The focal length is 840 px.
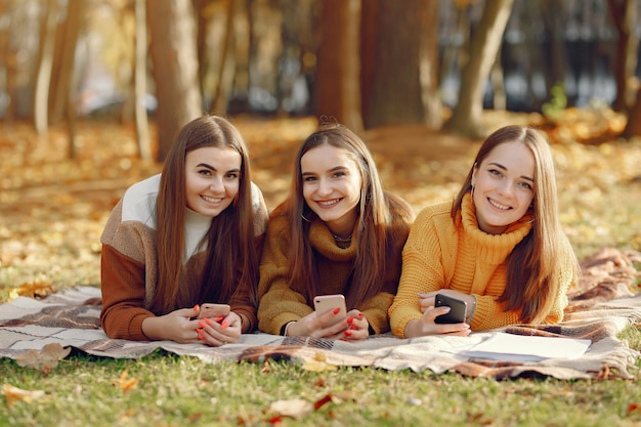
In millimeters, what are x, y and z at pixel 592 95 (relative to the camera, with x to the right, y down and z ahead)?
(8306, -3598, 25672)

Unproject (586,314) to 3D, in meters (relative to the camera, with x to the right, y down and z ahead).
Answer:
(1.45, 0.55, 4.58)

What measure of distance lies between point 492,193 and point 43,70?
50.2 feet

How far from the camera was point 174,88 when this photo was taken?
984 centimetres

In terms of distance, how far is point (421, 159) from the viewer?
37.0ft

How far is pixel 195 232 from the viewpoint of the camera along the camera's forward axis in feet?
14.3

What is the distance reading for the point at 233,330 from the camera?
395cm

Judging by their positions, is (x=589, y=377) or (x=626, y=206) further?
(x=626, y=206)

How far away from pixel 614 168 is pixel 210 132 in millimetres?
8482

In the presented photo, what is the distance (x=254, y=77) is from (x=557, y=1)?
1206 centimetres

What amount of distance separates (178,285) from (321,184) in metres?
0.89

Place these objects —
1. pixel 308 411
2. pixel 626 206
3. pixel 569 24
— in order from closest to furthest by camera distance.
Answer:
pixel 308 411 < pixel 626 206 < pixel 569 24

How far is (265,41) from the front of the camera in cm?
2908

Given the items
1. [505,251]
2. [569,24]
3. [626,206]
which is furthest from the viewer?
[569,24]

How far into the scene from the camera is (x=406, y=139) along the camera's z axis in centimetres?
1204

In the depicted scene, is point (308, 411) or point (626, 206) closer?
point (308, 411)

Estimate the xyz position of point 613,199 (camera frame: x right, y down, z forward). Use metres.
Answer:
(3.27, -0.16, 9.37)

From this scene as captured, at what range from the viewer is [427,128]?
1268 centimetres

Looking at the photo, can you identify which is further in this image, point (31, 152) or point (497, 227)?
point (31, 152)

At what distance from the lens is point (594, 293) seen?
203 inches

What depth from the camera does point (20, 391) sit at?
315 cm

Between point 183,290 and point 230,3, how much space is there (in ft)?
41.5

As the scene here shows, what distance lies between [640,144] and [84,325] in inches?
416
